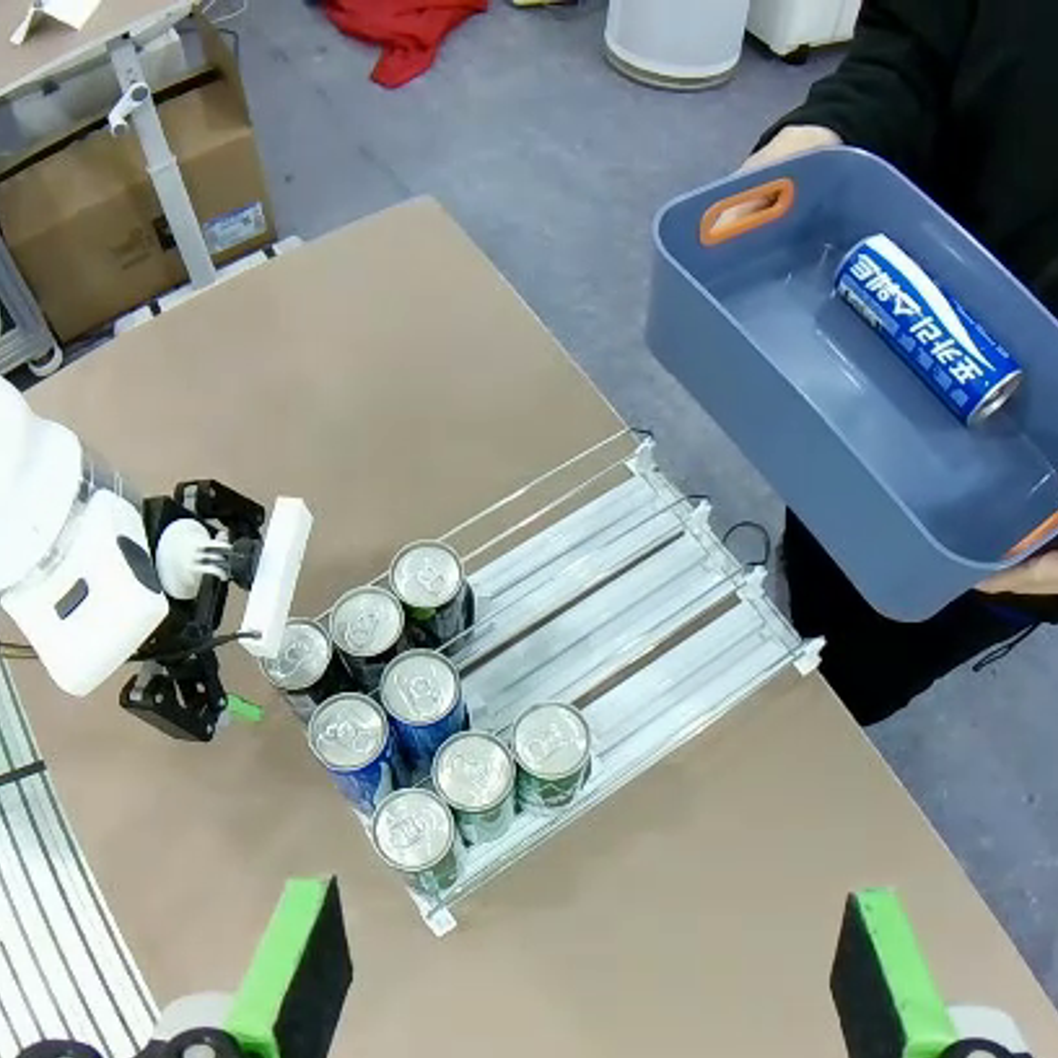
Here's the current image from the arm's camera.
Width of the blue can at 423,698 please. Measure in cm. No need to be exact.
Just about 5 cm.

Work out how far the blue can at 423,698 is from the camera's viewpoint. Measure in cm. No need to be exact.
The depth is 59 cm.

